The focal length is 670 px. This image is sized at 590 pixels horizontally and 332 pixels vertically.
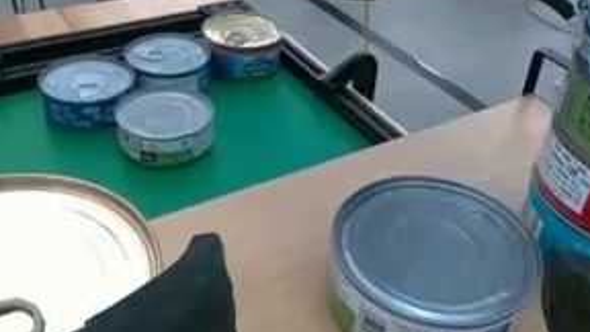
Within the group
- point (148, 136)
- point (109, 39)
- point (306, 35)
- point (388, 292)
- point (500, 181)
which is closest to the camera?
point (388, 292)

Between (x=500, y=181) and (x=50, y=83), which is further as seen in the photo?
(x=50, y=83)

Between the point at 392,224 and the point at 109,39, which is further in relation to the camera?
the point at 109,39

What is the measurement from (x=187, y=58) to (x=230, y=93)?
55 millimetres

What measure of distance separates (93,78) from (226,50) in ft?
0.439

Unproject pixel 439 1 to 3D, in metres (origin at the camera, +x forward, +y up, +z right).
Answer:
(3.033, 0.763, 0.671)

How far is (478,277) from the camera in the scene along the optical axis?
0.253m

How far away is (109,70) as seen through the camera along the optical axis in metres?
0.643

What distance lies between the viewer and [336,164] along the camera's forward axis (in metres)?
0.355

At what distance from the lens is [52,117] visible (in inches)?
24.36

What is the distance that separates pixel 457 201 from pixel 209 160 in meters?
0.340

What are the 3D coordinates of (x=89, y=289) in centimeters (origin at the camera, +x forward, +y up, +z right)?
(17.5, -3.2, -5.3)

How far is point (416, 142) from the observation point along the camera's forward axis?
38.1 cm

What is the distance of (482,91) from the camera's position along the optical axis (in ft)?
7.857

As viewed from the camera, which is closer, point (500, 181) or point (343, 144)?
point (500, 181)

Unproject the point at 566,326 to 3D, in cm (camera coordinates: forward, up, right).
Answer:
(9.8, -2.4, 4.1)

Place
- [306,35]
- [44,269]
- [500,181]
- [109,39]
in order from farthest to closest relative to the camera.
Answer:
[306,35] > [109,39] > [500,181] > [44,269]

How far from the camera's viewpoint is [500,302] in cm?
24.4

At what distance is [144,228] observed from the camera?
0.190 m

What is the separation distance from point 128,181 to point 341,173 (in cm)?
26.9

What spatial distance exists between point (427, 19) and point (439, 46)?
244 mm

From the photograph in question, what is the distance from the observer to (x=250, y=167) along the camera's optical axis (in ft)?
1.936

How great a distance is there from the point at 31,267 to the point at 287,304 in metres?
0.121
